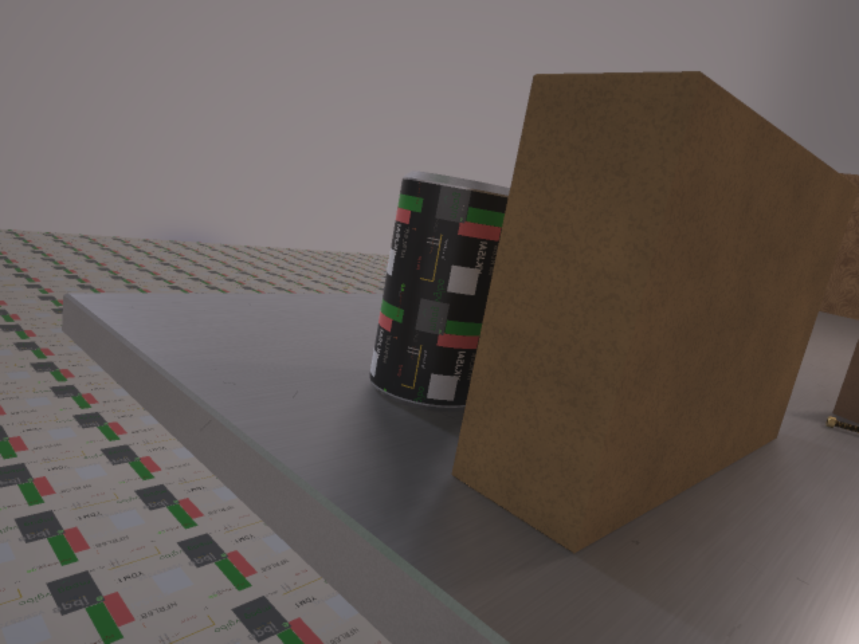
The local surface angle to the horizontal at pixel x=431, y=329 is 90°.
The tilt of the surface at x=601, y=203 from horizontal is 90°.
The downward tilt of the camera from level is 12°.
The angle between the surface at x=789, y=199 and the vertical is 0°.
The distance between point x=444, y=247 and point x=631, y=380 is 5 inches.
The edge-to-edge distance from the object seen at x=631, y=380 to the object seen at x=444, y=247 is 2 inches.
